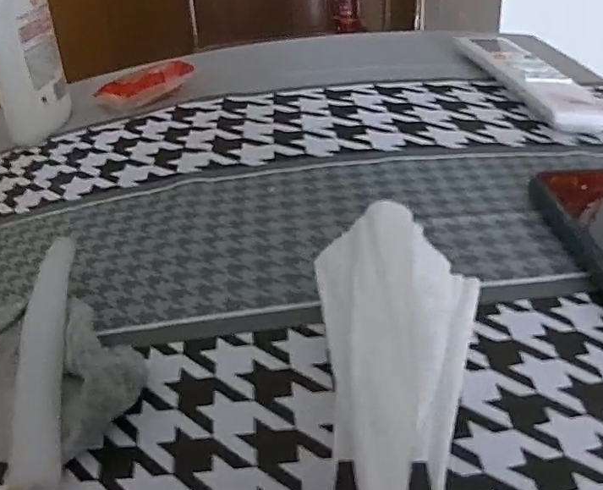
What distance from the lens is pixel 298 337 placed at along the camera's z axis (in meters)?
0.168

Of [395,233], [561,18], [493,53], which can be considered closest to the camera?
[395,233]

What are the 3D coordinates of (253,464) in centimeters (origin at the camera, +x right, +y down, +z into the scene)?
(-1.4, 5.9, 13.2)

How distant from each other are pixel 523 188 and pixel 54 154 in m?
0.306

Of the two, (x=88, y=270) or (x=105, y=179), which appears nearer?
(x=88, y=270)

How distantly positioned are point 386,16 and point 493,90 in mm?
2513

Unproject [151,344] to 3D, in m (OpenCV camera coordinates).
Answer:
(-0.053, 0.033, 0.174)

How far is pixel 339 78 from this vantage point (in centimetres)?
38.1

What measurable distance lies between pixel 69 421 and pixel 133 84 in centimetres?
30.1

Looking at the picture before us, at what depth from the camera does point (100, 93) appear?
15.51 inches

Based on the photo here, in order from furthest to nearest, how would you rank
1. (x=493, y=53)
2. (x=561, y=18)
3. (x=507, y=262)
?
(x=561, y=18)
(x=493, y=53)
(x=507, y=262)

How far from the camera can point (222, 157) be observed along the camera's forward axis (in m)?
0.287

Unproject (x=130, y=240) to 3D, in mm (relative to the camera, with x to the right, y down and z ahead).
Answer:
(-78, -4, 230)

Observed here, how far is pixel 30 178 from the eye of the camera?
317 millimetres

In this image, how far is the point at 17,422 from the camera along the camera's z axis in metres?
0.133

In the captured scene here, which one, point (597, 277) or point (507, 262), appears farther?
point (507, 262)

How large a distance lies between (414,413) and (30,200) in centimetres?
27.1

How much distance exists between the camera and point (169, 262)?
0.693 ft

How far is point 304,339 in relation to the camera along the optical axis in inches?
6.58

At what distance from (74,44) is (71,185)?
1.600 m

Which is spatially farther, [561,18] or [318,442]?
[561,18]

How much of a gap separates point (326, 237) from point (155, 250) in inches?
2.91

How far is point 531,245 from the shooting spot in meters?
0.196
